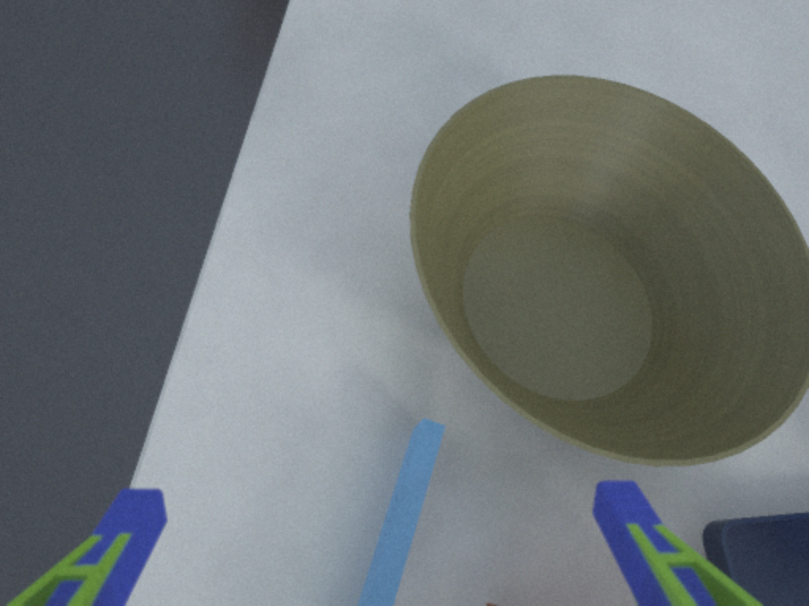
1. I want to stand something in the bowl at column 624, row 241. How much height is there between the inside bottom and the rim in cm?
~5.6 cm
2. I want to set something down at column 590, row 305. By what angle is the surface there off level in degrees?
~0°
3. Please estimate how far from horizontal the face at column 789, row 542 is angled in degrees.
~0°
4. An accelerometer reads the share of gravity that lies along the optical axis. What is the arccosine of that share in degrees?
~26°
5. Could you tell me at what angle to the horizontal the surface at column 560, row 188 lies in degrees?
~58°
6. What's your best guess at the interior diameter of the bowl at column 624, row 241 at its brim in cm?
~15.8 cm
